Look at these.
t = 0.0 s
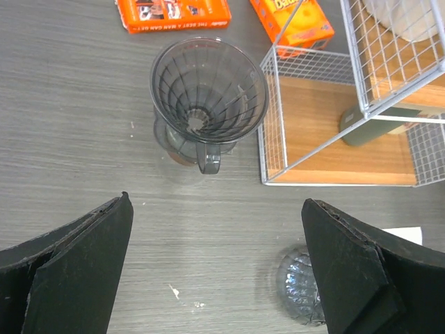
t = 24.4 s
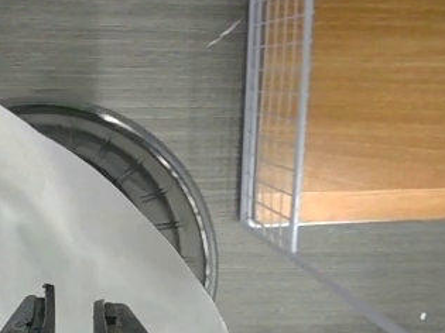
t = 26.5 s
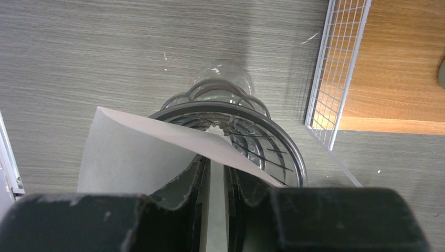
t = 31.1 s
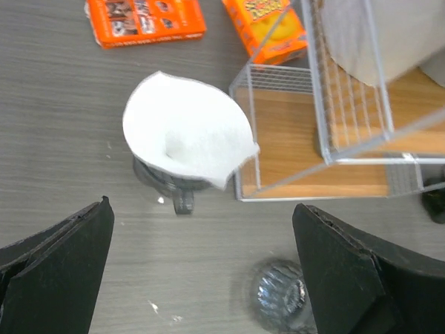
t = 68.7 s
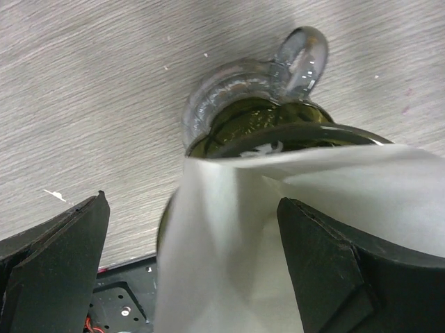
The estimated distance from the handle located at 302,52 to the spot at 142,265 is 27.3cm.
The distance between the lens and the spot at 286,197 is 14.0cm.
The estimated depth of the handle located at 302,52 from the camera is 18.1cm.
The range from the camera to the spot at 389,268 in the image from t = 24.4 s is 44.4cm.
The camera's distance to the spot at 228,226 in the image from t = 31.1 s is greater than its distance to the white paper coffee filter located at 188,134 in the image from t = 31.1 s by 23.3cm.
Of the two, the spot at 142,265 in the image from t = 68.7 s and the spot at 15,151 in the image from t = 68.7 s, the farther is the spot at 142,265 in the image from t = 68.7 s.
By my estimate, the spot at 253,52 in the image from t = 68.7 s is 24.6cm from the camera.
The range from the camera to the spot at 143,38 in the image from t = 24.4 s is 37.5cm.
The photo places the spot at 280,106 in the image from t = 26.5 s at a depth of 32.1cm.
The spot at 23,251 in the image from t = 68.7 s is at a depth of 7.7cm.
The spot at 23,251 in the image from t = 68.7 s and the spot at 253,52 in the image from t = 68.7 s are 22.0cm apart.
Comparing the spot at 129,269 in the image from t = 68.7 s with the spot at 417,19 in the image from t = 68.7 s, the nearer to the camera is the spot at 417,19 in the image from t = 68.7 s.
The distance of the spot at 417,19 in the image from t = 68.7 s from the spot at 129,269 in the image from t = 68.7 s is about 36.0cm.
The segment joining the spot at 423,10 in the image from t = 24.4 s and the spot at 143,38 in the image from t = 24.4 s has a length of 16.7cm.
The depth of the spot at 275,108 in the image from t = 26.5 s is 32.1cm.
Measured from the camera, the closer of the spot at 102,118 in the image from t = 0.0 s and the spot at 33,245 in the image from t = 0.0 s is the spot at 33,245 in the image from t = 0.0 s.
